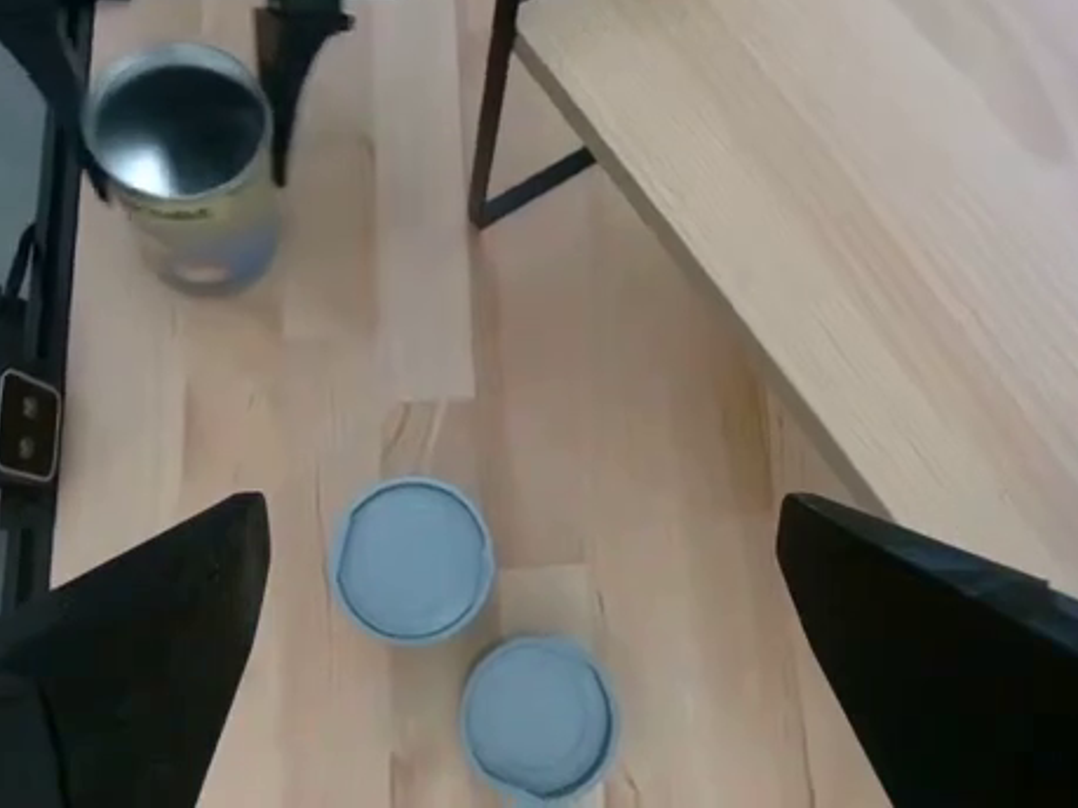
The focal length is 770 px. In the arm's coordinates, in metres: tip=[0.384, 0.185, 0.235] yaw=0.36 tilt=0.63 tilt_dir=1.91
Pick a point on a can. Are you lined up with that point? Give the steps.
Can: pixel (174, 104)
Spot straight below the gripper: (486, 569)
Gap right in the picture ~ -0.120 m
Gap up in the picture ~ 0.171 m
Picture right, in the arm's axes = (cos(yaw), sin(yaw)) = (cos(0.36), sin(0.36)) = (0.936, 0.352)
Picture up, in the arm's axes = (-sin(yaw), cos(yaw)) = (-0.352, 0.936)
Move = gap right * picture right + gap up * picture up = -0.120 * (0.936, 0.352) + 0.171 * (-0.352, 0.936) = (-0.173, 0.118) m
New position = tip + move = (0.384, 0.185) + (-0.173, 0.118) = (0.211, 0.303) m
Length of the move = sqrt((-0.173)**2 + 0.118**2) = 0.209 m
Lined up (within 0.02 m)? 0.209 >= 0.02, so no
